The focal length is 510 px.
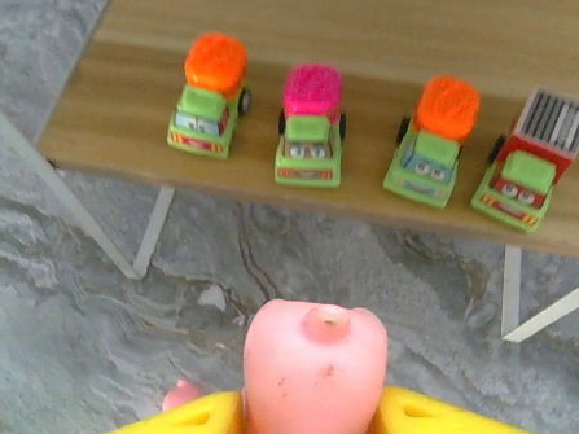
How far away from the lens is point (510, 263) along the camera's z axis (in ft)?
1.26

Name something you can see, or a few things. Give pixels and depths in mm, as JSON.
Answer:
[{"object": "pig", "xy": [315, 358], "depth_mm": 78}, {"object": "shelf", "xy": [403, 27], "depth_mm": 280}]

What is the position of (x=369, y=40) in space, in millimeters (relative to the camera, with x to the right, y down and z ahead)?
(44, -97, 277)

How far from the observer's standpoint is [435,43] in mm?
274

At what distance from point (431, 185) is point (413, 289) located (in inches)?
7.04

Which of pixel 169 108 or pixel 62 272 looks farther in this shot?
pixel 62 272

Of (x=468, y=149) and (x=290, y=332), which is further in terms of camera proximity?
(x=468, y=149)

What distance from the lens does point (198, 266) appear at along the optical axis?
1.299ft

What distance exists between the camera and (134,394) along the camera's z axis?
35.5 centimetres

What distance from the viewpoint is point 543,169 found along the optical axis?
0.20 metres

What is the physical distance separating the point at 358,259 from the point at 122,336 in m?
0.19

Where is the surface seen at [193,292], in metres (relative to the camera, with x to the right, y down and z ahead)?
(-0.073, 0.057, 0.387)

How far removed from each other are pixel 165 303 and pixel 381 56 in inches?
9.34

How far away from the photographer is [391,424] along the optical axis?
7.4 centimetres

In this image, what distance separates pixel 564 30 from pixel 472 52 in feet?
0.18

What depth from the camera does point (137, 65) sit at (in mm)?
276

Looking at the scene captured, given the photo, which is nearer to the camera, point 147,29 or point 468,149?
point 468,149

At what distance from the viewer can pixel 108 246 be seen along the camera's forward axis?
0.34 metres
